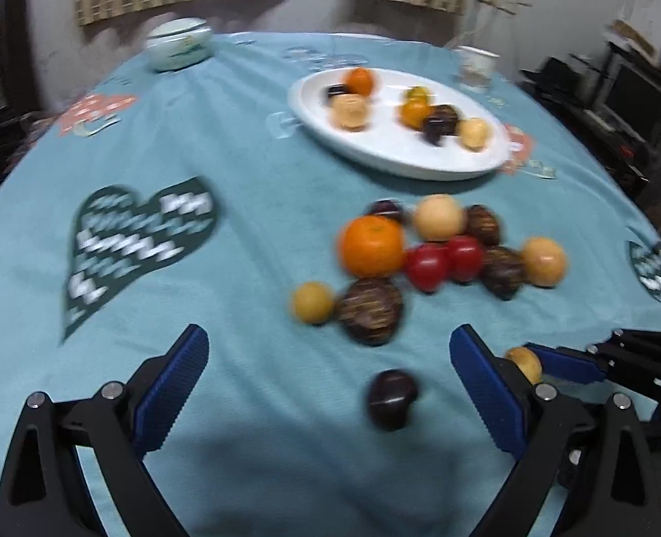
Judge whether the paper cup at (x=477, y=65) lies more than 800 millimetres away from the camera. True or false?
false
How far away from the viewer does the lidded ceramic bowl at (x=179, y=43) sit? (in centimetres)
around 38.9 centimetres
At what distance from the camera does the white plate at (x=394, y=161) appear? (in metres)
around 0.237 metres
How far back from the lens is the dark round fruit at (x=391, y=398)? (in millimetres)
around 140 millimetres
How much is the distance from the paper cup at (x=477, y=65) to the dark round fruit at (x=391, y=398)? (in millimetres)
around 550 millimetres
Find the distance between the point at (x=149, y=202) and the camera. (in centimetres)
around 22.7 centimetres
